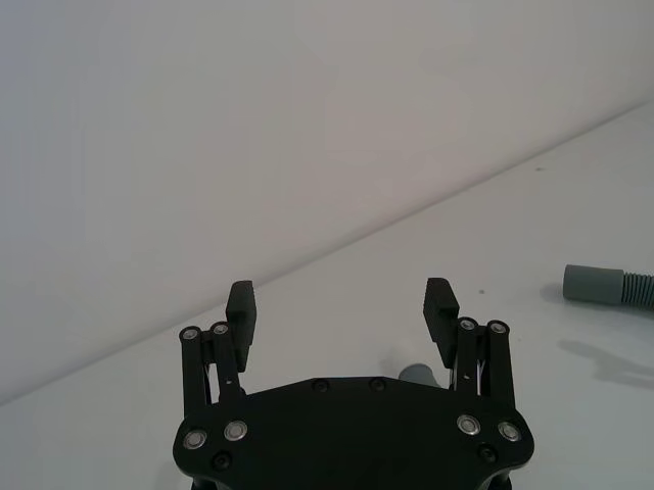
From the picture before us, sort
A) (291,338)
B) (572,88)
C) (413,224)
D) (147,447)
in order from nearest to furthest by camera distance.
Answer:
(147,447) < (291,338) < (413,224) < (572,88)

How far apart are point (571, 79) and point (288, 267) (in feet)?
1.658

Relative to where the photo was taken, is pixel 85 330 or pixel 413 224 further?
pixel 413 224

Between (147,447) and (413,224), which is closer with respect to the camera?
(147,447)

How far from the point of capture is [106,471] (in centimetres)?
23.7

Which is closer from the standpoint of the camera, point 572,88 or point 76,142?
point 76,142

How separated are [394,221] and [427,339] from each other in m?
0.221

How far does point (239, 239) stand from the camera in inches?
15.18

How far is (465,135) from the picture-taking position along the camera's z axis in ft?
1.682

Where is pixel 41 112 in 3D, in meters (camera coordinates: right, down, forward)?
(-0.186, -0.088, 0.260)

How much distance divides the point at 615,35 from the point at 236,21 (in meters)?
0.604

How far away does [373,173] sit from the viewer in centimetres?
45.0

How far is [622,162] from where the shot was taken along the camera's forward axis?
0.529 m

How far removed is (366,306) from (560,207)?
0.897 feet

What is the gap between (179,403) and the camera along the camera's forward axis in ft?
0.902

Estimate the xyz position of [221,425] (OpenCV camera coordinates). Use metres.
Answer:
(-0.025, 0.042, 0.094)

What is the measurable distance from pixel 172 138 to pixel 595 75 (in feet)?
2.097

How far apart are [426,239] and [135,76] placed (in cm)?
30.1

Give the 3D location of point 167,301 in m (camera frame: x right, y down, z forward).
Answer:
(-0.145, 0.050, 0.366)

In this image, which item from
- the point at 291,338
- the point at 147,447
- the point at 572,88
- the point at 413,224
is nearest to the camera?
the point at 147,447

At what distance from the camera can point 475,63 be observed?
47.3 cm

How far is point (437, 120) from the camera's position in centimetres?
47.5

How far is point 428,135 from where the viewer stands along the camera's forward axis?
47.7 cm
